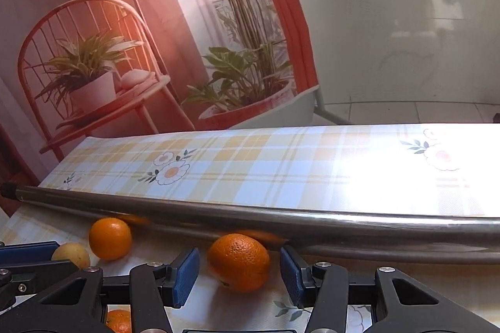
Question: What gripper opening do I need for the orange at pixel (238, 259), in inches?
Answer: 1.4 inches

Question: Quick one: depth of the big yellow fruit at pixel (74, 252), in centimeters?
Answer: 15.9 centimeters

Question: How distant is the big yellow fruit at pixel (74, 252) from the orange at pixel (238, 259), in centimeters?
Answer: 10.4 centimeters

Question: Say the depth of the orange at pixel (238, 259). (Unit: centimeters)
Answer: 15.4 centimeters

